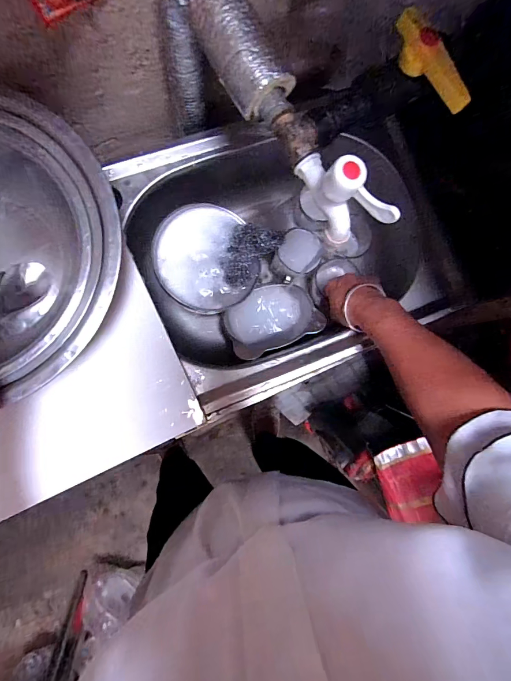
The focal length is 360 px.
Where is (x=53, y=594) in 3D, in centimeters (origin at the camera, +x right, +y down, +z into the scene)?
(-64.9, 81.4, 116.1)

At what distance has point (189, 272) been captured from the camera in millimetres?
515

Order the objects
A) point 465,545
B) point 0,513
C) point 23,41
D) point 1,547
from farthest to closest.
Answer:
point 1,547 > point 0,513 > point 23,41 > point 465,545

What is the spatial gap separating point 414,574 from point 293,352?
29.7 cm

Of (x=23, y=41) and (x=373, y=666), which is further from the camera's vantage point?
(x=23, y=41)

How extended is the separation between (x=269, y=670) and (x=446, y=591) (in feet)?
0.343

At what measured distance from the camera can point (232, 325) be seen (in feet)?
1.889

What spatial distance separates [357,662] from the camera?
0.569 ft

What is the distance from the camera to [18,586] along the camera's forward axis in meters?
1.144

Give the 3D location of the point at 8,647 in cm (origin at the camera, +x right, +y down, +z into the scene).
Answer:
(-76.3, 95.0, 112.1)

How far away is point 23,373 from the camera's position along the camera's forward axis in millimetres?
335

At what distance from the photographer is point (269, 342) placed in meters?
0.594

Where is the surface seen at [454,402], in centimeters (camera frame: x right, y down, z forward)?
(17.6, 5.5, 31.8)

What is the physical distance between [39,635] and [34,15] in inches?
61.14

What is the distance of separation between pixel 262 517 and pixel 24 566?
123.5cm

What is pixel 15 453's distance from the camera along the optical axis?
41.5cm

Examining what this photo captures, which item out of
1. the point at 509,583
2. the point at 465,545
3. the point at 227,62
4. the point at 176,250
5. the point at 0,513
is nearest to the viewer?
the point at 509,583

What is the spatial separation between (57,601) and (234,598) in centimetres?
132.7

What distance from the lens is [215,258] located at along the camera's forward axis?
52.5 cm

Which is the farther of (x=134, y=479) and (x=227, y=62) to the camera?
(x=134, y=479)

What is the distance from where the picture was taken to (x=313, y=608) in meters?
0.198

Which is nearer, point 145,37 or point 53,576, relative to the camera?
point 145,37

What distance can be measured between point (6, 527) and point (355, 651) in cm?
135.1
